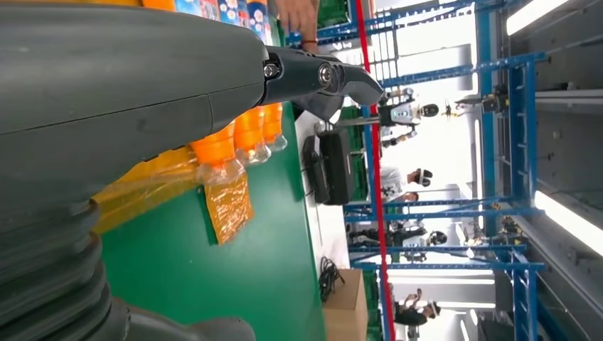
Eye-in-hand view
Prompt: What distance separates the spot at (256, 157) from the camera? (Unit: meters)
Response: Roughly 0.494 m.

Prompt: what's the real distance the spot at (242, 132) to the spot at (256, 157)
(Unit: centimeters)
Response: Looks like 4.6 cm.

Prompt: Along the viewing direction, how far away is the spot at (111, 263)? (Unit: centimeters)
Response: Its depth is about 29.5 cm.

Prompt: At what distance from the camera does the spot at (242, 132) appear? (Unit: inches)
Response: The spot at (242, 132) sits about 18.6 in away.

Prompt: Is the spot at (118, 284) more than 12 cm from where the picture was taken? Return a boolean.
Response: true

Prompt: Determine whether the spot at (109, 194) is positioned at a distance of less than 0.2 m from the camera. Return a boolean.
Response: false

